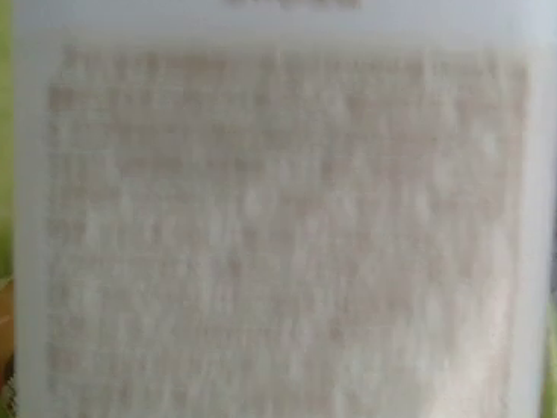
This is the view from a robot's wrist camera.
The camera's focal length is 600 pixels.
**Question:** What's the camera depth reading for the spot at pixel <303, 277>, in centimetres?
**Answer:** 5.4cm.

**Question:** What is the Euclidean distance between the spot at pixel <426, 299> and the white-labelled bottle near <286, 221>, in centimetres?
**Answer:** 1.5cm.

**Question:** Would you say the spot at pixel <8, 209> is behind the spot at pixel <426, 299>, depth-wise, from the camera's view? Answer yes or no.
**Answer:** Yes.

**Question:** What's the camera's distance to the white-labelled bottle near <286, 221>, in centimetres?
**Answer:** 5.3cm.

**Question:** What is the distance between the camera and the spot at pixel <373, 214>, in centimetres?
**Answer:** 5.4cm.

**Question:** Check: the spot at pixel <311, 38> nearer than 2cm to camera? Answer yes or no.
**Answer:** No.

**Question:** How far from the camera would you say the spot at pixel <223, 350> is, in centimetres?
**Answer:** 5.3cm.

